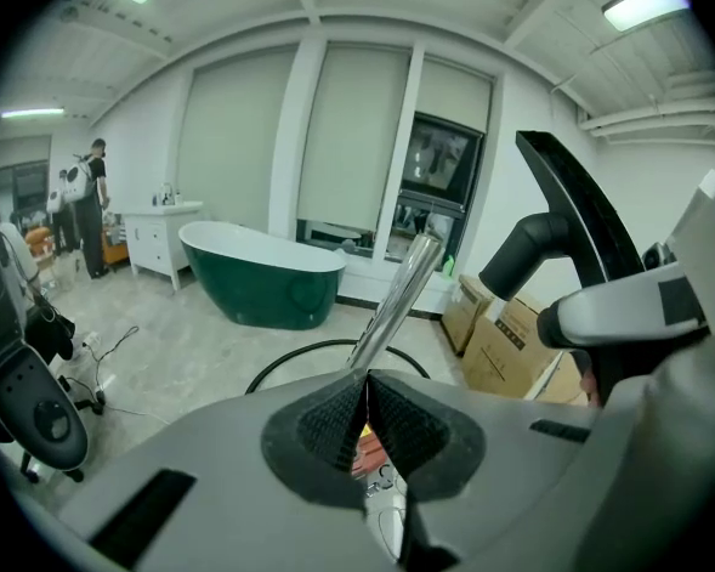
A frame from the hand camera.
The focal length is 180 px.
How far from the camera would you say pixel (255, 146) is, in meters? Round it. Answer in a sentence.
Pixel (255, 146) appears at a camera distance of 1.34 m.
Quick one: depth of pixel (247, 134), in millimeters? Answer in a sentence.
The distance between the lens and pixel (247, 134) is 1288 mm.
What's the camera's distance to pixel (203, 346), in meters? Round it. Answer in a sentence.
Looking through the camera, pixel (203, 346) is about 0.97 m away.
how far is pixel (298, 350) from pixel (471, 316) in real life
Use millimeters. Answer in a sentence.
The straight-line distance between pixel (471, 316) and pixel (298, 350) is 1205 mm.
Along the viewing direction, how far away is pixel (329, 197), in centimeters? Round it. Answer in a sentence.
Measured from the camera, pixel (329, 197) is 154 cm away.
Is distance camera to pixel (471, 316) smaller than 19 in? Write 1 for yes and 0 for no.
0
